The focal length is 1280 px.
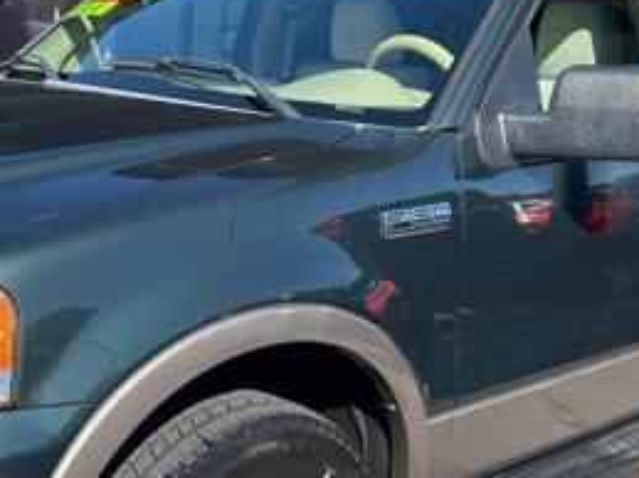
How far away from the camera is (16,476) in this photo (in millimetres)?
2267

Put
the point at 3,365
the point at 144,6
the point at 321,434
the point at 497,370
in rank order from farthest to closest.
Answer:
the point at 144,6 > the point at 497,370 > the point at 321,434 > the point at 3,365

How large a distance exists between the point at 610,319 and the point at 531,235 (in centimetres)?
52

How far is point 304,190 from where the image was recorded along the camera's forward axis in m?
2.79

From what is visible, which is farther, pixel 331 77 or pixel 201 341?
pixel 331 77

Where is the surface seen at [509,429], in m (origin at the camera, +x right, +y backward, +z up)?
(0.51, -3.43, -0.51)

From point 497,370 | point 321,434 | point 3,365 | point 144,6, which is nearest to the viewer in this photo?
point 3,365

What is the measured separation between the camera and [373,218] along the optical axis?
291 cm

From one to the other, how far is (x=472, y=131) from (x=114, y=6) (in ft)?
4.75

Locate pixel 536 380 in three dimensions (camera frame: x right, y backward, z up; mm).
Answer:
(585, -3456, -384)

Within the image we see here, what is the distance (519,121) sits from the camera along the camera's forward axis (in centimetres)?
323

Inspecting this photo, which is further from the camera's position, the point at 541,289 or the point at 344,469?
the point at 541,289

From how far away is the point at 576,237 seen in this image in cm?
346

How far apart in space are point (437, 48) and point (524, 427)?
1.05 m

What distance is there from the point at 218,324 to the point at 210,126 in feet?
2.19

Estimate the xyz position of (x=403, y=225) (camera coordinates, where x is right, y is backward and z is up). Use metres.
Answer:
(0.19, -2.97, 0.03)

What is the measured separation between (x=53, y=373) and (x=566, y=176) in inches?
64.0

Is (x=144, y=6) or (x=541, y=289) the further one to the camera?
(x=144, y=6)

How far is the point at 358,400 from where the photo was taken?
3107mm

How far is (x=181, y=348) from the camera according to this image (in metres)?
2.49

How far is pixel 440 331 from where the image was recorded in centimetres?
309

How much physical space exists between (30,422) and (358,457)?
91 cm

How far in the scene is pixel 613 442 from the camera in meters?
3.94
